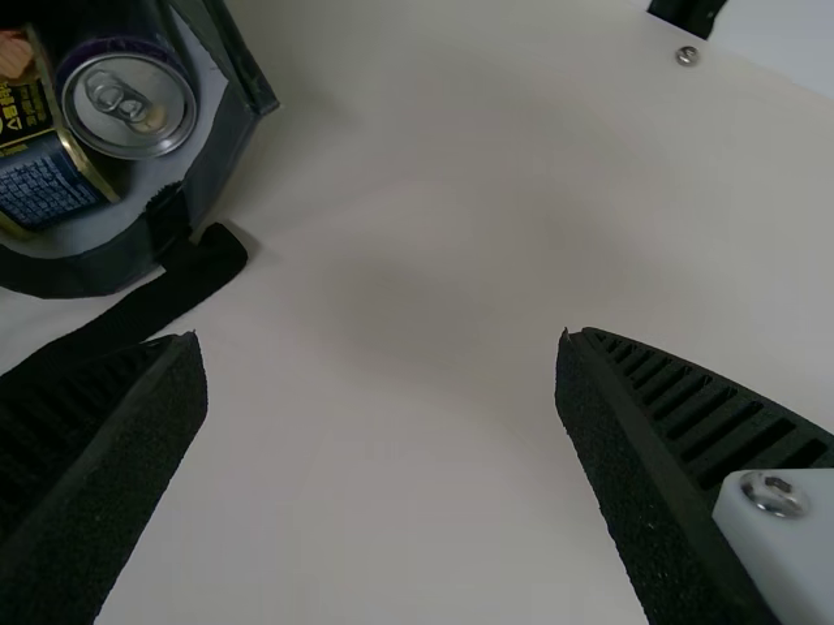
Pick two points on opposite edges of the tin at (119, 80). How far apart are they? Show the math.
True size ≈ 5.3 cm
Edges: (61, 102), (180, 58)
Apparent size = √((180 - 61)² + (102 - 58)²) = 127 px
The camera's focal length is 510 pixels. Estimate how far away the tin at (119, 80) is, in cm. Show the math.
Distance = focal length · true size / apparent size = 510 · 5.3 / 127 = 21.3 cm
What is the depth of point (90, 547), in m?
0.071
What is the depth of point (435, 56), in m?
0.299
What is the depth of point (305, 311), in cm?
25.0
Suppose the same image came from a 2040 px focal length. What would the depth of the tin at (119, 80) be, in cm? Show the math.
Distance = focal length · true size / apparent size = 2040 · 5.3 / 127 = 85.1 cm
